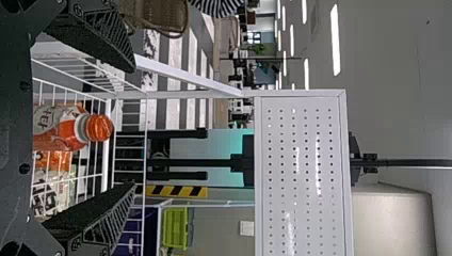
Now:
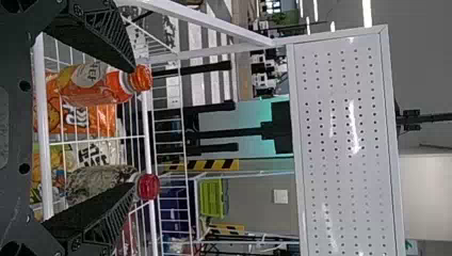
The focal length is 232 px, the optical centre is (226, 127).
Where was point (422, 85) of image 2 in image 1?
[381, 127]
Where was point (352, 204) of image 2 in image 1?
out of view
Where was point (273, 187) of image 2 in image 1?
[240, 218]
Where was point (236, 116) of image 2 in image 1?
[207, 145]
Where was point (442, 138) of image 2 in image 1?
[397, 178]
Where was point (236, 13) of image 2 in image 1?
[218, 40]
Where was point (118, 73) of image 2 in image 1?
[74, 121]
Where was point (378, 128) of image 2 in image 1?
[335, 185]
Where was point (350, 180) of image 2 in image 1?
[306, 236]
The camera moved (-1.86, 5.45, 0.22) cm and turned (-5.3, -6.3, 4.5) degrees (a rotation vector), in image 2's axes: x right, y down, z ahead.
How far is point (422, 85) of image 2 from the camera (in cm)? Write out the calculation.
In image 1: (381, 127)
Lens distortion: small
Corrected for the turn = (381, 127) rotated by (5.3, 6.3, -4.5) degrees = (421, 90)
Shift in y = 90 − 85 = 5 px, too small to triangulate
Depth ≈ 230.5 cm
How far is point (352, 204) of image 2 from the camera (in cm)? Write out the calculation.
In image 1: out of view, so can't triangulate
Depth ≈ 45.7 cm
